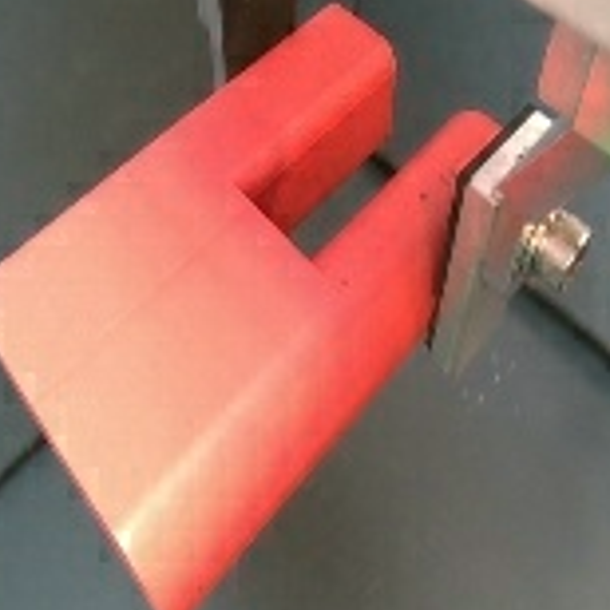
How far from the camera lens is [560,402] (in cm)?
29.4

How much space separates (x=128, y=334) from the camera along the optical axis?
118 mm

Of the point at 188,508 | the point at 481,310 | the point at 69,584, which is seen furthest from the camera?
the point at 69,584

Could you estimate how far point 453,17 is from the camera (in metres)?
0.334

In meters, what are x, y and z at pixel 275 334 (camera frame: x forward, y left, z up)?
(0.118, 0.006, -0.004)

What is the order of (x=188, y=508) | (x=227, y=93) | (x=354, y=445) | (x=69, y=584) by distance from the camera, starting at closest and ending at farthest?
(x=188, y=508) < (x=227, y=93) < (x=69, y=584) < (x=354, y=445)

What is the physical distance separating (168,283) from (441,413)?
196mm

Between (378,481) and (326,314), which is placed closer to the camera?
(326,314)

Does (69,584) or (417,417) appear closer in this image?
(69,584)

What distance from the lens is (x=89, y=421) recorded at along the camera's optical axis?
0.359 feet

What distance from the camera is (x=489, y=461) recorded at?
0.280 m

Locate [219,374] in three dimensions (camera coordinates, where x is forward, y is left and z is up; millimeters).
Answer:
(114, 16, -10)

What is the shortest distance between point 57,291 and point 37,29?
0.601 feet

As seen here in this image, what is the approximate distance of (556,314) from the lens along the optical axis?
31.7cm

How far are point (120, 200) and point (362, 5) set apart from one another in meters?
0.262

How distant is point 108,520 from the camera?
0.101m

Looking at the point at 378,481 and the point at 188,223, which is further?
the point at 378,481

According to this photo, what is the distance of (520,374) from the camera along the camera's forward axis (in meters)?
0.301

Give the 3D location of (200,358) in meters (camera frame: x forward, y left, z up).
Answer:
(0.116, 0.019, -0.008)

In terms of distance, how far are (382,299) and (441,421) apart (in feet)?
0.574

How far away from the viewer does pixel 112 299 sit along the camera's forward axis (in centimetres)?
12.2

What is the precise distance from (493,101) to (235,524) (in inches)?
10.34

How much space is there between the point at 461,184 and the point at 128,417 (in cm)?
6.9
